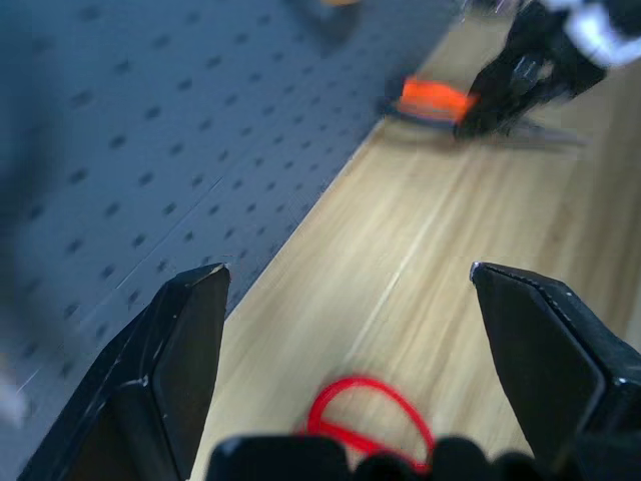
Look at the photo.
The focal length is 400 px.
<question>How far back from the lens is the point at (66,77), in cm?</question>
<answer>about 15.7 cm</answer>
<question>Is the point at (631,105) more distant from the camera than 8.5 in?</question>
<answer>yes</answer>
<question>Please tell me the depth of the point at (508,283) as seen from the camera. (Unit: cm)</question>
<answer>about 9.0 cm</answer>
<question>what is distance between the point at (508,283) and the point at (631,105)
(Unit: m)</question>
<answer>about 0.360 m</answer>
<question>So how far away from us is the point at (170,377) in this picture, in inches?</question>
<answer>about 2.7 in</answer>
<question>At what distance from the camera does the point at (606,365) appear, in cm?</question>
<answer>about 6.2 cm</answer>
